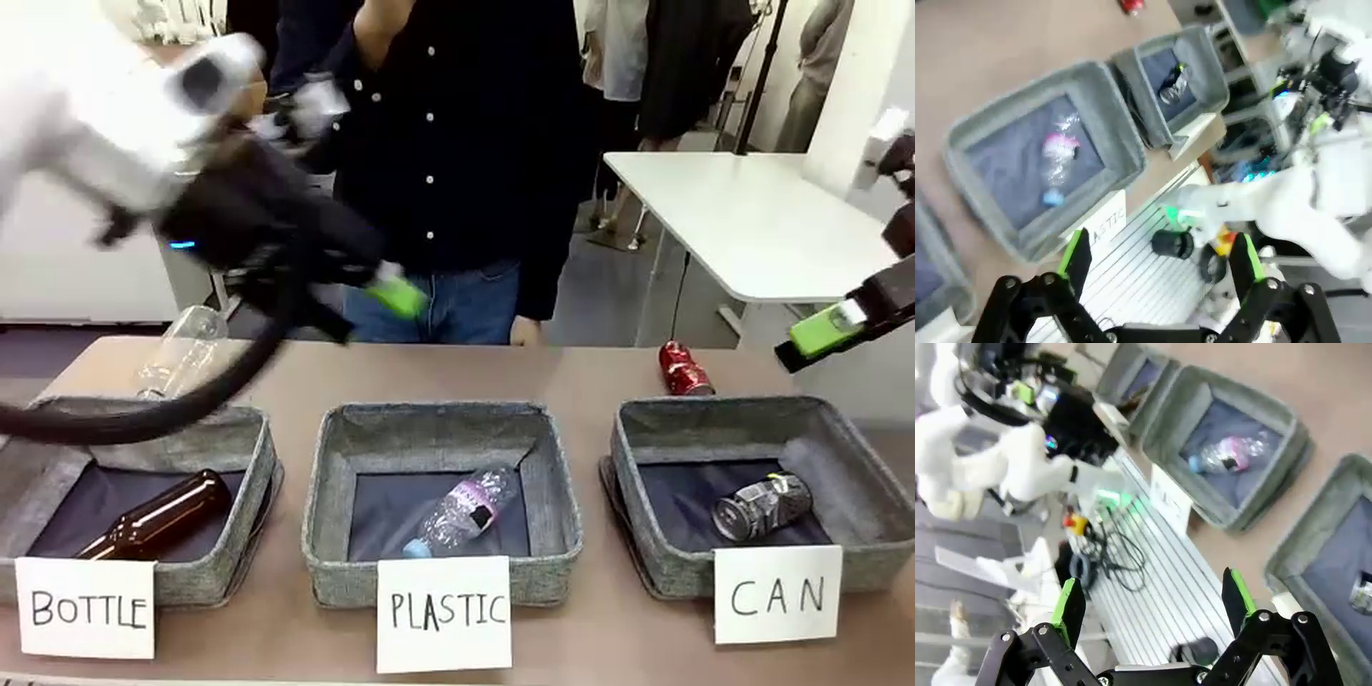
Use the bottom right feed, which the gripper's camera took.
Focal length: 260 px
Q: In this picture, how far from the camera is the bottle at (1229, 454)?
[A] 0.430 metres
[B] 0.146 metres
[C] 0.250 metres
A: [A]
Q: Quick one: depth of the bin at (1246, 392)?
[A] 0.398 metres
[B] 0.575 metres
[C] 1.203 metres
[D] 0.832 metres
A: [A]
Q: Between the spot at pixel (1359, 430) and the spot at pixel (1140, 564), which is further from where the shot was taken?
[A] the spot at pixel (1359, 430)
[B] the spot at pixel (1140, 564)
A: [B]
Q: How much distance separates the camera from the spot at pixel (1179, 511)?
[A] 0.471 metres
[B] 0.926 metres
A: [A]
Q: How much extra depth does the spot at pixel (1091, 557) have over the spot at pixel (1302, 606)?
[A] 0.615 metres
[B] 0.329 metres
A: [A]
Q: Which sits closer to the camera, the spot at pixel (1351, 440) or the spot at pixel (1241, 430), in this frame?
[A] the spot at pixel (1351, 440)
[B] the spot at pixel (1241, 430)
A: [A]
